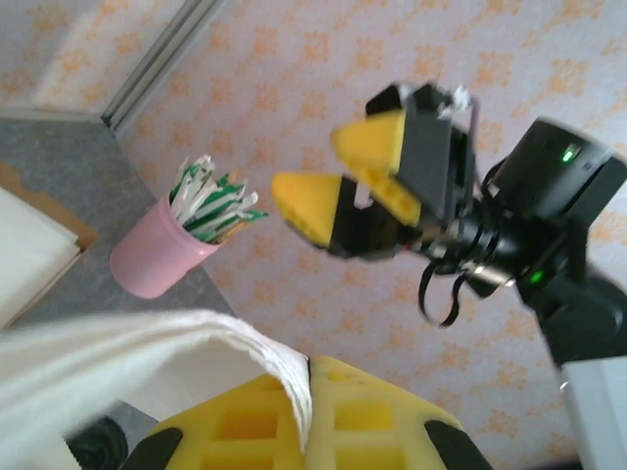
more distant of the surface at 140,66 / the surface at 76,51: the surface at 140,66
the surface at 355,393 ↔ the surface at 140,66 distance: 0.824 meters
lens-to-surface at 326,53 distance: 0.638 meters
nearer the camera, the surface at 381,372 or the surface at 355,393: the surface at 355,393
